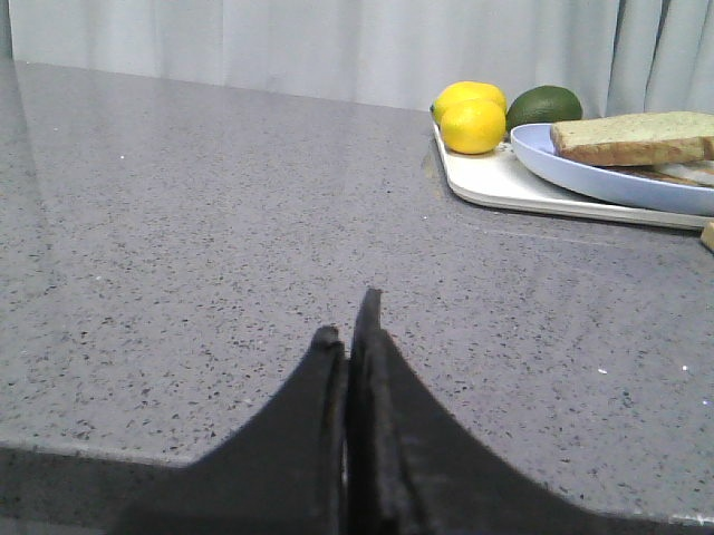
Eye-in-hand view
* **the spot at (474, 40) range from camera:** 73.2 centimeters
* **Euclidean distance the counter @ (224, 223) to the spot at (474, 40):** 51.1 centimeters
* **distance from camera to the counter @ (224, 223):** 36.3 centimeters
* **measured depth of the spot at (547, 285):** 32.8 centimeters
